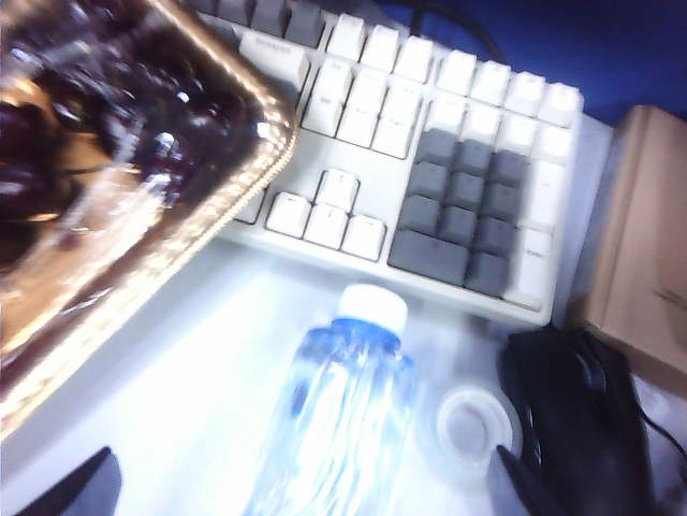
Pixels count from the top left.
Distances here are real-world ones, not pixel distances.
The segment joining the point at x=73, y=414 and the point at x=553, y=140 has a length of 0.265 m.
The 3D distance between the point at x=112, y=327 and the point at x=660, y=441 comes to 0.269 m.
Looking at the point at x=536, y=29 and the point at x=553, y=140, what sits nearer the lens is the point at x=553, y=140.
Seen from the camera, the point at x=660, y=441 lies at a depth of 0.253 m.
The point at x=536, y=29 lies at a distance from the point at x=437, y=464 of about 0.261 m.
